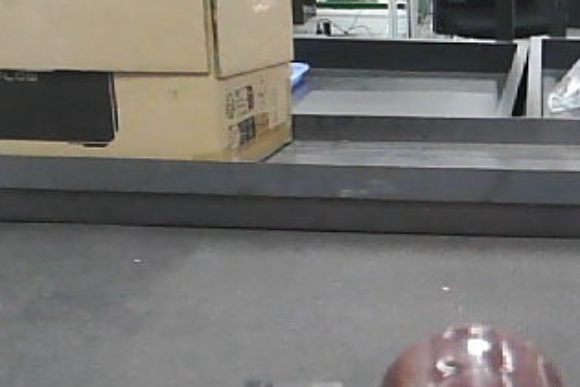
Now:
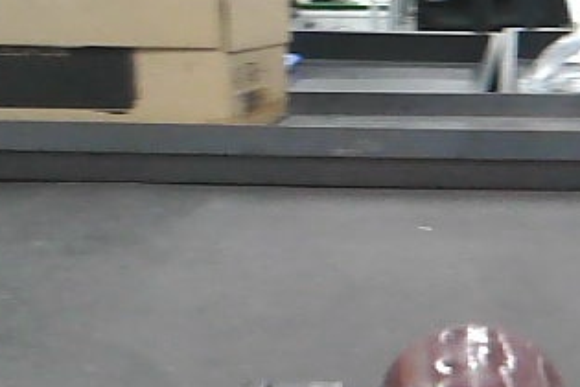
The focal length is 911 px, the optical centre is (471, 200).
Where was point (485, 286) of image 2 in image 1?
hidden
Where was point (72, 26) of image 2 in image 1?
[42, 48]
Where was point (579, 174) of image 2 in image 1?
out of view
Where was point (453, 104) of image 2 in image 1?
[477, 130]
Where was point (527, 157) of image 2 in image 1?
[564, 201]
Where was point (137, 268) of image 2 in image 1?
[107, 338]
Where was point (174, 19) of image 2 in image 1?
[157, 40]
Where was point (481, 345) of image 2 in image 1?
moved
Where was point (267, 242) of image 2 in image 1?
[262, 303]
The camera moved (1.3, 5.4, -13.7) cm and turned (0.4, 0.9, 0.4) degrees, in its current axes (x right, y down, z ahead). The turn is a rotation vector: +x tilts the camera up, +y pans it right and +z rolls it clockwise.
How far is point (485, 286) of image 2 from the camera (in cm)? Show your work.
In image 1: hidden, so can't triangulate
Depth by eye ≈ 84.5 cm
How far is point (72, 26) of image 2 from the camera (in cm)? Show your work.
In image 1: (42, 48)
Lens distortion: small
Corrected for the turn = (42, 48) rotated by (-0.4, -0.9, -0.4) degrees = (24, 56)
Parallax in x = 24 - 72 = -48 px
Pixels from centre = 24 - 471 = -447 px
Depth = (focal length × move right - pixels from centre × move ahead) / parallax = (911 × 1.3 - (-447) × (-13.7)) / (-48) = (1184.3 - 6123.9) / (-48) = -4939.6 / (-48) = 102.9 cm
